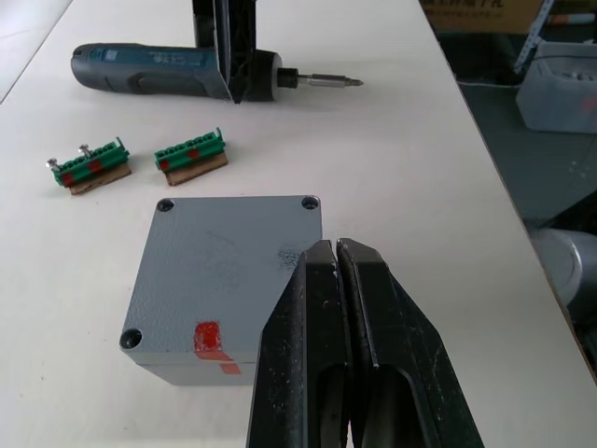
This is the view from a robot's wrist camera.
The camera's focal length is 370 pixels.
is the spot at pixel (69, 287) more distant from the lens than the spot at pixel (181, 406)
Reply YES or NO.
YES
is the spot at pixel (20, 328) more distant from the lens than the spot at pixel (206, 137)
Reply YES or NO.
NO
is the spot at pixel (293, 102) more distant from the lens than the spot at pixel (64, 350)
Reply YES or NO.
YES
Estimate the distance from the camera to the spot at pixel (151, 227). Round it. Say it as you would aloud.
seventeen centimetres
